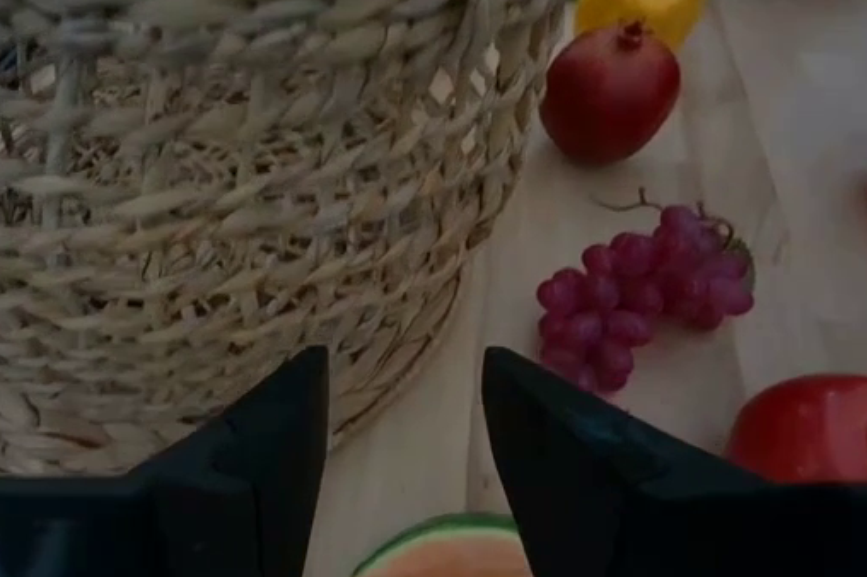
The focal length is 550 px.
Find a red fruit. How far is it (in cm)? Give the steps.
Location: (611, 75)
Edge pixels: (564, 49), (651, 136)
Span in pixels = sqrt((651 - 564)**2 + (136 - 49)**2) = 123 px
True span ~ 7.6 cm
Distance from the camera = focal length * true span / span in pixels = 550 * 7.6 / 123 = 34.0 cm
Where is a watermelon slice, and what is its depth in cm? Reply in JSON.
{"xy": [459, 548], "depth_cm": 21.8}
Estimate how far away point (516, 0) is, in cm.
16.9
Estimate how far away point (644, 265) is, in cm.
28.2
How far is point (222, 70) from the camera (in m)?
0.146
